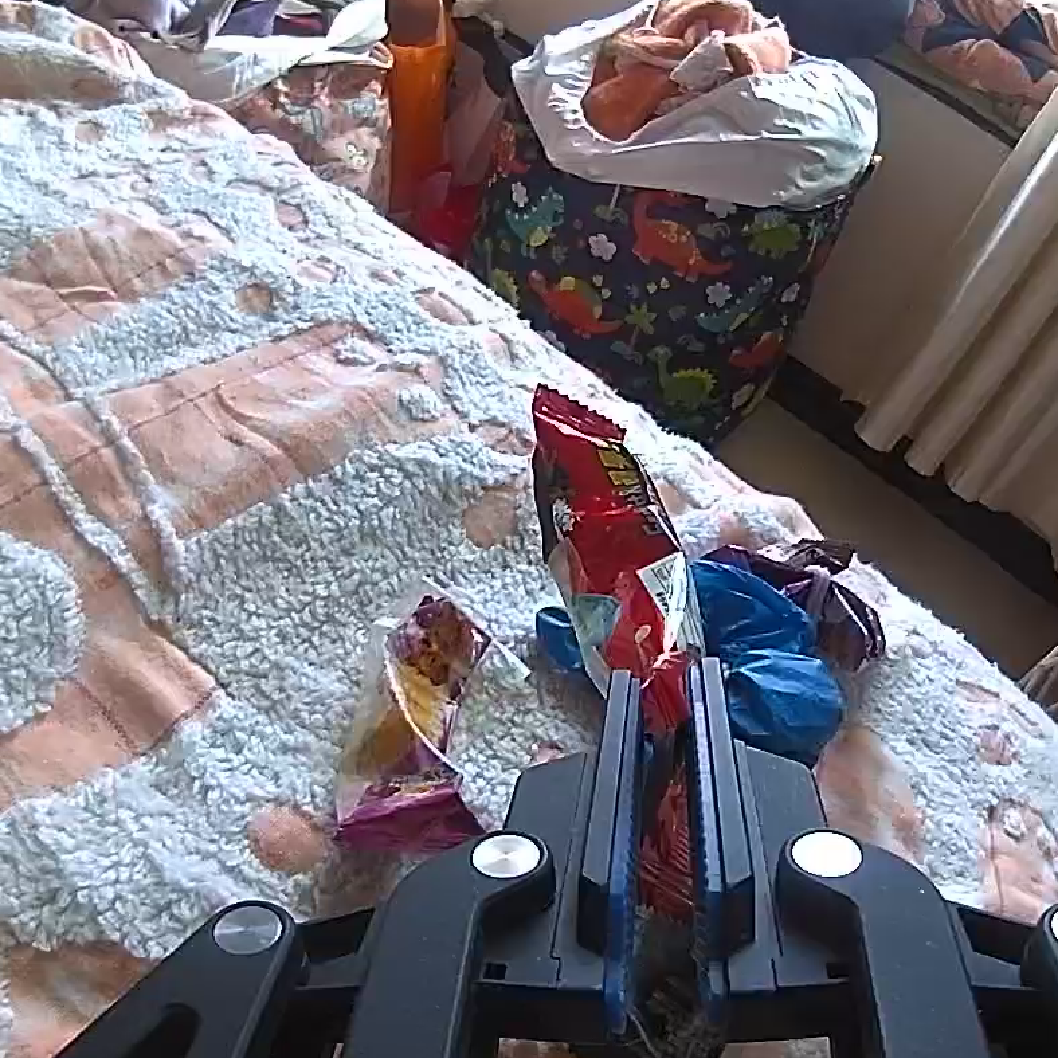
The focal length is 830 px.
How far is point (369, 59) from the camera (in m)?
1.10
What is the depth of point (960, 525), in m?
1.45
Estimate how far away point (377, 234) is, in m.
0.35
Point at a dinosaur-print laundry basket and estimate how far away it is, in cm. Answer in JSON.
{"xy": [681, 298], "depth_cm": 105.4}
